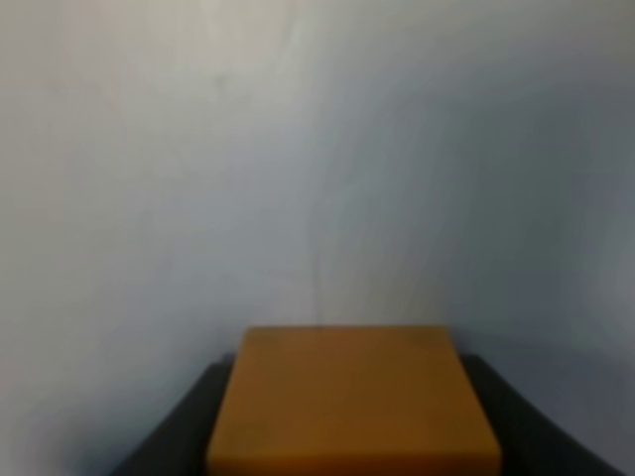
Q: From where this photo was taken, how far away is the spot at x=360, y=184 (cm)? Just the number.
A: 11.5
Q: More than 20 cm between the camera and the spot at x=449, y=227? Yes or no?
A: no
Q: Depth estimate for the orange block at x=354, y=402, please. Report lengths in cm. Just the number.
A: 10.6
